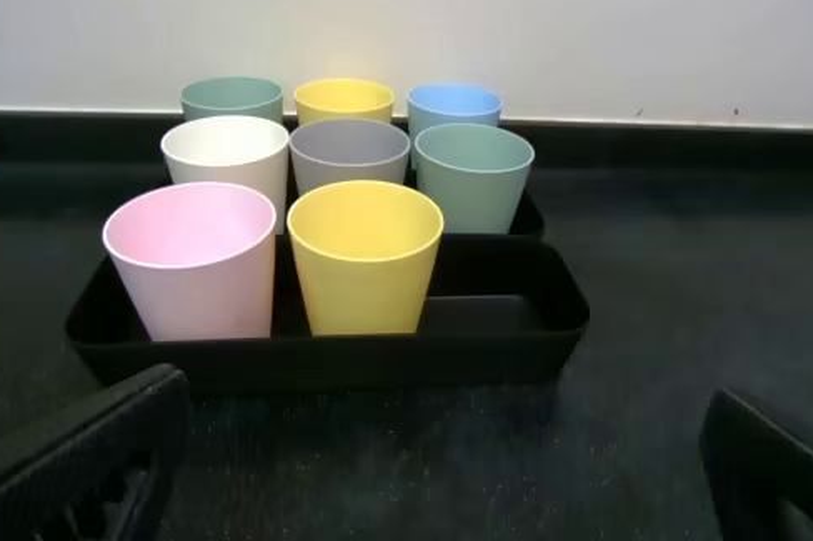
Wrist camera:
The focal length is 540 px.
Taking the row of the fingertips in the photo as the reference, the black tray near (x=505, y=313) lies above it.
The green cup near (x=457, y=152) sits 29.1 cm from the gripper's fingertips.
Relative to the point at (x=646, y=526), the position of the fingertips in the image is higher.
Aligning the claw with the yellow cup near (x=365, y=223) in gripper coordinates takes 4.1 cm left and 4.8 cm down.
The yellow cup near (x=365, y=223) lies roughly 20.6 cm from the fingertips.
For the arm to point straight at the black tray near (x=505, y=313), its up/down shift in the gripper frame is 11.8 cm down.
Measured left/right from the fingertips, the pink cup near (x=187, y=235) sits 12.8 cm left.
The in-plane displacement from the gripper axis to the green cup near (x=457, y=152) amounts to 0.8 cm right and 3.6 cm down.
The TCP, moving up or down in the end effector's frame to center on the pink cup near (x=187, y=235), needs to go 4.5 cm down.
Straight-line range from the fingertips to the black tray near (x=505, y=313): 24.9 cm.
